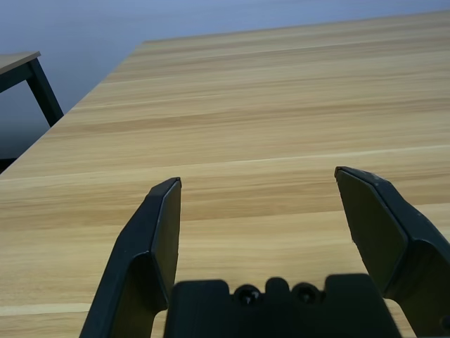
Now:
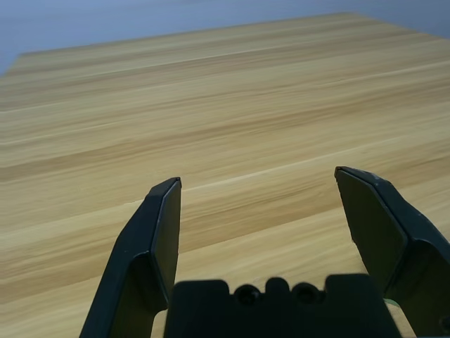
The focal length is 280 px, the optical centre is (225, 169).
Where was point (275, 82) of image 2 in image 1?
[409, 69]
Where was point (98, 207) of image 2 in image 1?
[219, 159]
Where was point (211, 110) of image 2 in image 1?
[334, 89]
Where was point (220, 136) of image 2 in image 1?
[347, 112]
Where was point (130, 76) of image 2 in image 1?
[245, 58]
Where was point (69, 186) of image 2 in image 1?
[189, 139]
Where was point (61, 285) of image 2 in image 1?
[183, 219]
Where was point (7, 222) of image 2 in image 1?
[134, 161]
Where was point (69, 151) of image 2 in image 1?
[190, 112]
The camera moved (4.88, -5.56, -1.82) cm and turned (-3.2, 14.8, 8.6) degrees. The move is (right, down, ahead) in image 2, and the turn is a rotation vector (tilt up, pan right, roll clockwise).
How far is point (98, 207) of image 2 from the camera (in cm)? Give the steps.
Same point in image 1: (219, 159)
Lens distortion: small
Without the rotation = (219, 159) rotated by (3.2, -14.8, -8.6) degrees = (142, 149)
Disparity in y = 149 − 207 = -58 px
Pixels from centre = 149 − 169 = -20 px
Depth = (focal length × move down − pixels from centre × move ahead) / disparity = (280 × (-5.56) − (-20) × (-1.82)) / (-58) = (-1556.8 − 36.4) / (-58) = -1593.2 / (-58) = 27.5 cm
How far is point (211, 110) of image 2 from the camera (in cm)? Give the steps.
Same point in image 1: (334, 89)
Lens distortion: small
Without the rotation = (334, 89) rotated by (3.2, -14.8, -8.6) degrees = (245, 67)
Disparity in y = 67 − 110 = -43 px
Pixels from centre = 67 − 169 = -102 px
Depth = (focal length × move down − pixels from centre × move ahead) / disparity = (280 × (-5.56) − (-102) × (-1.82)) / (-43) = (-1556.8 − 185.64) / (-43) = -1742.44 / (-43) = 40.5 cm
